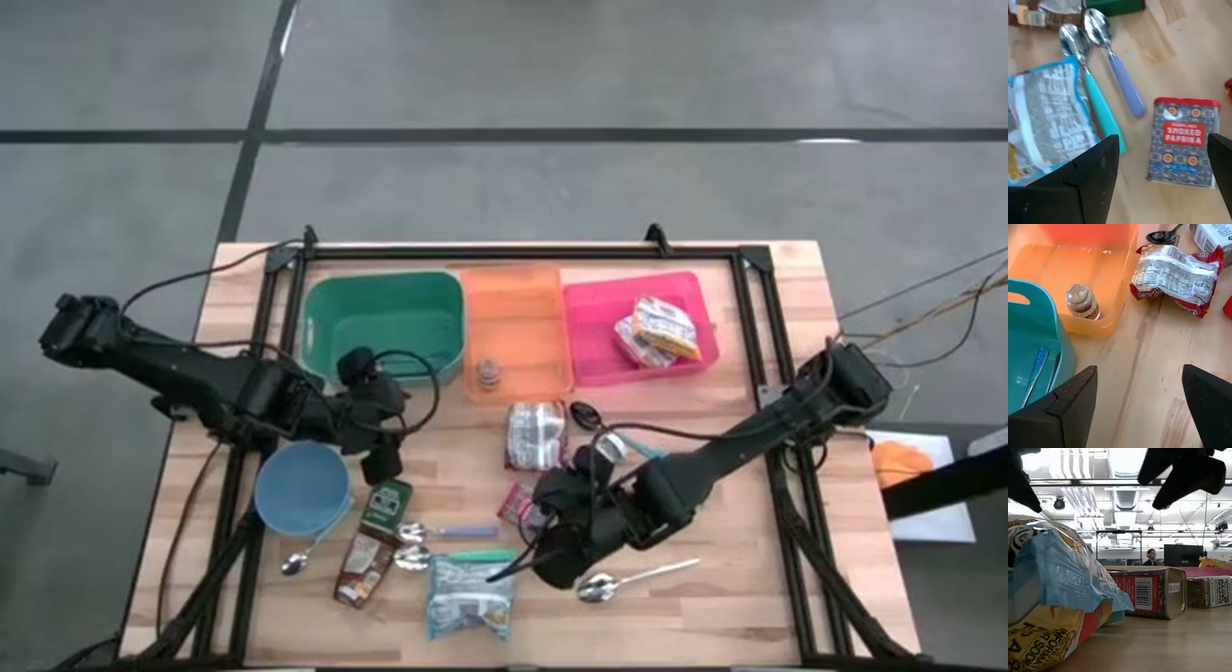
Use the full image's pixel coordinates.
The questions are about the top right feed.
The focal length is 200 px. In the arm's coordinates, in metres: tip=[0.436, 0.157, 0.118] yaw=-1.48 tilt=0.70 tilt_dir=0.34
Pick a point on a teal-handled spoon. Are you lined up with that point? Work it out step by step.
Teal-handled spoon: at (1091, 93)
Where the gripper would land if lowered straight down: (1178, 157)
Offset right in the picture ≈ -0.105 m
Offset up in the picture ≈ 0.082 m
Picture right, in the arm's axes = (cos(yaw), sin(yaw)) = (cos(-1.48), sin(-1.48)) = (0.091, -0.996)
Picture up, in the arm's axes = (-sin(yaw), cos(yaw)) = (0.996, 0.091)
Move = offset right × picture right + offset up × picture up = -0.105 × (0.091, -0.996) + 0.082 × (0.996, 0.091) = (0.072, 0.112) m
Target = tip + move = (0.436, 0.157) + (0.072, 0.112) = (0.508, 0.269) m
Distance to move = √(0.072² + 0.112²) = 0.133 m
Lined up (within 0.02 m)? 0.133 ≥ 0.02, so no
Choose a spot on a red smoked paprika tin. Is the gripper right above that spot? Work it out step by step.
Red smoked paprika tin: at (1184, 140)
Where the gripper would land if lowered straight down: (1178, 157)
Offset right in the picture ≈ 0.007 m
Offset up in the picture ≈ 0.016 m
Picture right, in the arm's axes = (cos(yaw), sin(yaw)) = (cos(-1.48), sin(-1.48)) = (0.091, -0.996)
Picture up, in the arm's axes = (-sin(yaw), cos(yaw)) = (0.996, 0.091)
Move = offset right × picture right + offset up × picture up = 0.007 × (0.091, -0.996) + 0.016 × (0.996, 0.091) = (0.017, -0.006) m
Target = tip + move = (0.436, 0.157) + (0.017, -0.006) = (0.453, 0.151) m
Distance to move = √(0.017² + (-0.006)²) = 0.018 m
Lined up (within 0.02 m)? 0.018 < 0.02, so yes
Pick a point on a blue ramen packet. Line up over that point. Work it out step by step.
Blue ramen packet: at (1045, 127)
Where the gripper would land if lowered straight down: (1178, 157)
Offset right in the picture ≈ -0.127 m
Offset up in the picture ≈ 0.030 m
Picture right, in the arm's axes = (cos(yaw), sin(yaw)) = (cos(-1.48), sin(-1.48)) = (0.091, -0.996)
Picture up, in the arm's axes = (-sin(yaw), cos(yaw)) = (0.996, 0.091)
Move = offset right × picture right + offset up × picture up = -0.127 × (0.091, -0.996) + 0.030 × (0.996, 0.091) = (0.018, 0.129) m
Target = tip + move = (0.436, 0.157) + (0.018, 0.129) = (0.454, 0.286) m
Distance to move = √(0.018² + 0.129²) = 0.130 m
Lined up to begin with (within 0.02 m)? 0.130 ≥ 0.02, so no
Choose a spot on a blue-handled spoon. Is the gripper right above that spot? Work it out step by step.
Blue-handled spoon: at (1116, 69)
Where the gripper would land if lowered straight down: (1178, 157)
Offset right in the picture ≈ -0.077 m
Offset up in the picture ≈ 0.116 m
Picture right, in the arm's axes = (cos(yaw), sin(yaw)) = (cos(-1.48), sin(-1.48)) = (0.091, -0.996)
Picture up, in the arm's axes = (-sin(yaw), cos(yaw)) = (0.996, 0.091)
Move = offset right × picture right + offset up × picture up = -0.077 × (0.091, -0.996) + 0.116 × (0.996, 0.091) = (0.109, 0.087) m
Target = tip + move = (0.436, 0.157) + (0.109, 0.087) = (0.545, 0.244) m
Distance to move = √(0.109² + 0.087²) = 0.139 m
Lined up (within 0.02 m)? 0.139 ≥ 0.02, so no
